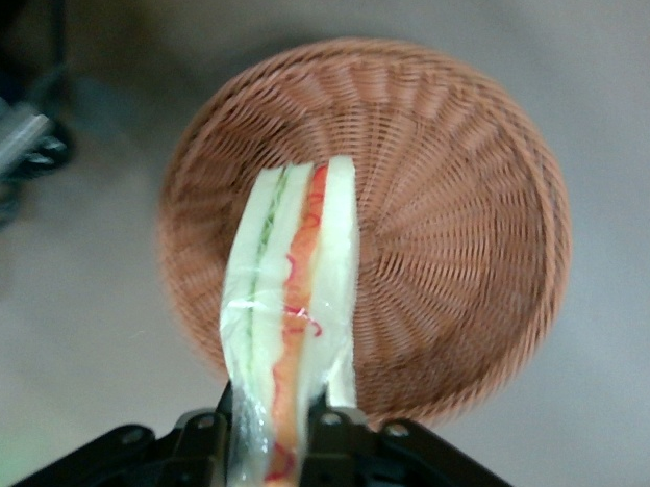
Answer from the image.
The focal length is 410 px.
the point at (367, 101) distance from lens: 28.7 centimetres
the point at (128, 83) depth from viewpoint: 32.3 centimetres
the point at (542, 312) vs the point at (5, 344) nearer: the point at (542, 312)
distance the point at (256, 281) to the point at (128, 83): 26.7 centimetres
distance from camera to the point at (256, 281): 13.9 centimetres
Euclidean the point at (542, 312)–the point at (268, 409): 23.1 centimetres
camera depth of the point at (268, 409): 12.4 centimetres
